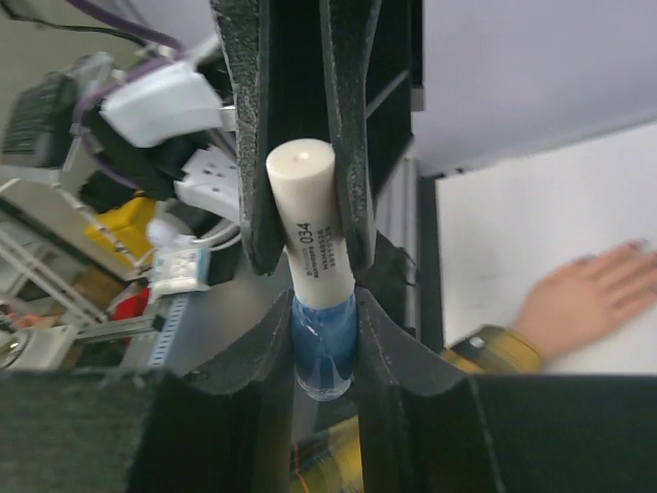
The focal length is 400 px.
what depth is the spot at (64, 458) at
(Unit: metres)
0.031
Compared with the spot at (80, 265), is the spot at (580, 243) closer to the camera? Yes or no?
Yes
So how far away from us is the spot at (319, 34) in this picture? (Unit: metres)
0.100
What is the distance between the camera and the spot at (508, 442)? (Unit: metres)
0.033
From this vantage point, how far off is the spot at (316, 90)? (Unit: metres)
0.106
